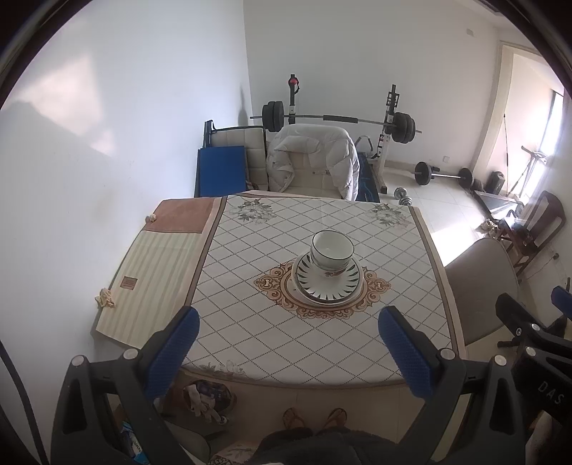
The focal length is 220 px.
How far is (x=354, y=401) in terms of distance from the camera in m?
0.933

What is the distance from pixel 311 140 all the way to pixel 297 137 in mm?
85

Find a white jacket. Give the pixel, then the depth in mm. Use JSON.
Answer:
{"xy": [315, 161], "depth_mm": 1296}

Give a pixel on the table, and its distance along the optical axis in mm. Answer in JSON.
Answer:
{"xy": [250, 322], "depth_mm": 561}

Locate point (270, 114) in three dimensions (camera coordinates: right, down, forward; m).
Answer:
(-0.154, -1.189, 1.765)

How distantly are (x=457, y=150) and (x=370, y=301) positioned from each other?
2855 millimetres

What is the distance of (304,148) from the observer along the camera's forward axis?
4.069 feet

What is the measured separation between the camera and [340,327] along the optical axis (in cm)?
54.3

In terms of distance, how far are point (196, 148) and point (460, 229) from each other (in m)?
2.477

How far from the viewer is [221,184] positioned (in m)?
1.286

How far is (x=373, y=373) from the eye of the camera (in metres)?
0.449

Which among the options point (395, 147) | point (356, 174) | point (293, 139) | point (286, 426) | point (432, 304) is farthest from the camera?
point (395, 147)

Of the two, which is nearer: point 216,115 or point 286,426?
point 286,426

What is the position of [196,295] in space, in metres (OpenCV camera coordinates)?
(-0.279, 0.158, 0.615)

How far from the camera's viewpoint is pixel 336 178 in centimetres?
130.9

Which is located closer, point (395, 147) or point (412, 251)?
point (412, 251)

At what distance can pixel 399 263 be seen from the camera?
0.667 metres

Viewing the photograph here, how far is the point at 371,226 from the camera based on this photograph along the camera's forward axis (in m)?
0.782

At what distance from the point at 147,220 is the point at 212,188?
52.5 centimetres
